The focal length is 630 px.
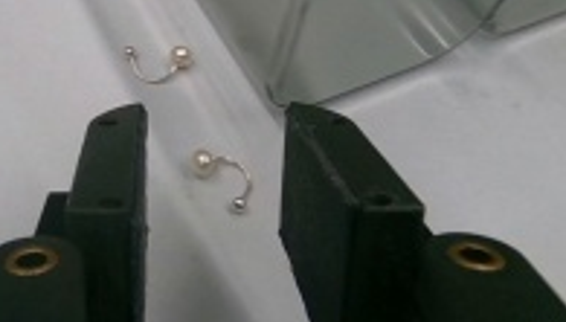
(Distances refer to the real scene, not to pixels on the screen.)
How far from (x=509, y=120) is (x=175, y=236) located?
3.35 inches

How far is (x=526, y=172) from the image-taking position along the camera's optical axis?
6.10 inches

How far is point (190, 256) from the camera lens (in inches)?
5.07

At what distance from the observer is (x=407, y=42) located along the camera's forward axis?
0.146 m

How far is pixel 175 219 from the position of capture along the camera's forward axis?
0.433 feet

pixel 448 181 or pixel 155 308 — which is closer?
pixel 155 308

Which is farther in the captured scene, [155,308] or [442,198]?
[442,198]

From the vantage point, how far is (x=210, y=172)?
139mm

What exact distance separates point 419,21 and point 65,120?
80mm

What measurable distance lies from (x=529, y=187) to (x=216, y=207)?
0.070 metres

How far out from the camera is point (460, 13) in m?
0.147

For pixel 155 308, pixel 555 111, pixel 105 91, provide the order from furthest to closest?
pixel 555 111
pixel 105 91
pixel 155 308

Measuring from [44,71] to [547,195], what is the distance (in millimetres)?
118

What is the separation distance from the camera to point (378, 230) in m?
0.071

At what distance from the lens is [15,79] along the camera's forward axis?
141mm

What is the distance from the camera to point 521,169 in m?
0.155

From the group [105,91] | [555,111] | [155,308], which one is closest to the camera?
[155,308]

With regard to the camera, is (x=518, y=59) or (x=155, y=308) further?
(x=518, y=59)

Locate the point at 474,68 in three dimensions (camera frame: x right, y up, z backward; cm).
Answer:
(4.7, 2.4, -16.8)

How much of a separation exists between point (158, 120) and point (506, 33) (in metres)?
0.095

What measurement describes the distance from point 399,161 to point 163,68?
0.059m

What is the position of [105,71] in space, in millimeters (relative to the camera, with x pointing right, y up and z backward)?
(-43, 22, -147)

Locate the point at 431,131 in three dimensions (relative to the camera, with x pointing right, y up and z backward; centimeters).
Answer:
(3.3, 0.7, -15.6)
